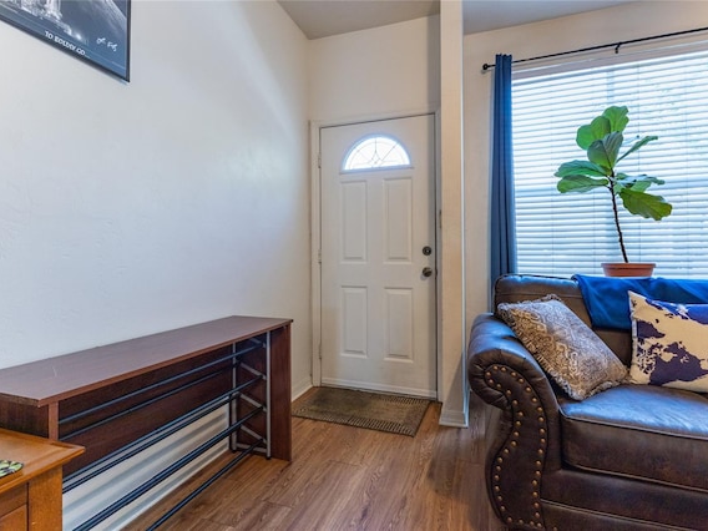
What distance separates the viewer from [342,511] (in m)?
1.44

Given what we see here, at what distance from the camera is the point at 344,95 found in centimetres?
276

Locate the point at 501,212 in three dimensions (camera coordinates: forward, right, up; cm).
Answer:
(244, 104, 37)

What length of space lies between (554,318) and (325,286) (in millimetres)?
1730

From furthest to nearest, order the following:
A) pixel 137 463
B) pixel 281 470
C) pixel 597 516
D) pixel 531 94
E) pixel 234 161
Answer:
1. pixel 531 94
2. pixel 234 161
3. pixel 281 470
4. pixel 137 463
5. pixel 597 516

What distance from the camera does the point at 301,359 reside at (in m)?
2.72

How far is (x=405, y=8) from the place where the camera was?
2424mm

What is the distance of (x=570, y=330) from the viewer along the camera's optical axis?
57.9 inches

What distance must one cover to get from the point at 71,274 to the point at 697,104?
3.47 m

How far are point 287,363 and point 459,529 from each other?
3.36 feet

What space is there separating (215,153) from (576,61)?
8.11 ft

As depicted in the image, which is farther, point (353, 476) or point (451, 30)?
point (451, 30)

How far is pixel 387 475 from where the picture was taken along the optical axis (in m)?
1.66

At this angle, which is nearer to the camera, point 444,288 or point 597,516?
point 597,516

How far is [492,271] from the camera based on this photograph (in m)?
2.48

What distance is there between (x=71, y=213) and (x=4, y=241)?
21cm

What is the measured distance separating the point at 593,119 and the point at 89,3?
107 inches

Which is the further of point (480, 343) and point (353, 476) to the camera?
point (353, 476)

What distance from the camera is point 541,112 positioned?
2503 mm

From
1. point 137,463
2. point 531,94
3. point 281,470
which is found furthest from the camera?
point 531,94

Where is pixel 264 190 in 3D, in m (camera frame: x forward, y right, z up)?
(2.30, -0.56, 0.48)

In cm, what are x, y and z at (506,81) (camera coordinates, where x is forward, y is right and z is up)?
(245, 108, 130)

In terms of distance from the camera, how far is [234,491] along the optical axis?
1583 millimetres
